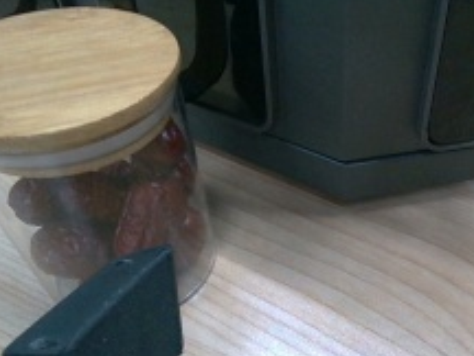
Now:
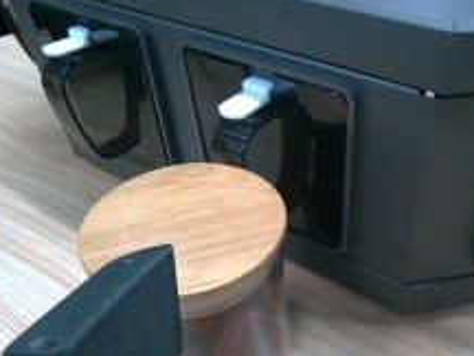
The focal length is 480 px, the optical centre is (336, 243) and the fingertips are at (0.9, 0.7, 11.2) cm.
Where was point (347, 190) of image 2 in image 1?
[269, 53]
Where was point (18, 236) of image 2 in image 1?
out of view
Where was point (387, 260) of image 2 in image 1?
[319, 136]
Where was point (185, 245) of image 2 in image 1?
[45, 85]
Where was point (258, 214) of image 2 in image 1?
[144, 55]
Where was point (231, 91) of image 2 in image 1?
out of view
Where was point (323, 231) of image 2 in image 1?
[248, 106]
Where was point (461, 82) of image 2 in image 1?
out of view
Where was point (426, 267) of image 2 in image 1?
[364, 142]
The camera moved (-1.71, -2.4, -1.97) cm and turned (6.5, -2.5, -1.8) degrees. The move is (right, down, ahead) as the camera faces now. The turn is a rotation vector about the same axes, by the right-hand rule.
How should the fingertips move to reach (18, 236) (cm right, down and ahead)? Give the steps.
Same point in image 1: out of view, so can't triangulate
Depth ≈ 23.9 cm
Right of the camera ≈ -16.0 cm
Down from the camera ≈ -0.4 cm
Offset = (right, down, depth) − fingertips = (-16.0, -0.4, 23.9) − (0.9, 0.7, 11.2) = (-16.9, -1.1, 12.7) cm
Between the fingers? no
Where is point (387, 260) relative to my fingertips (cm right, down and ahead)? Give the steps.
Same point in image 1: (319, 136)
Lens distortion: small
With the camera's turn undone = (319, 136) rotated by (-6.5, 2.5, 1.8) degrees = (343, 192)
Disparity in y = 192 − 260 = -68 px
Pixels from centre = 192 − 243 = -51 px
Depth = (focal length × move down − pixels from centre × move ahead) ÷ disparity = (480 × (-2.4) − (-51) × (-1.97)) ÷ (-68) = (-1152 − 100.47) ÷ (-68) = -1252.47 ÷ (-68) = 18.4 cm
Right of the camera = (x − centre x) × depth ÷ focal length = (387 − 336) × 18.4 ÷ 480 = 2.0 cm
Down from the camera = (y − centre y) × depth ÷ focal length = (260 − 243) × 18.4 ÷ 480 = 0.7 cm
Offset = (right, down, depth) − fingertips = (2.0, 0.7, 18.4) − (0.9, 0.7, 11.2) = (1.1, 0.0, 7.2) cm
Between the fingers? no
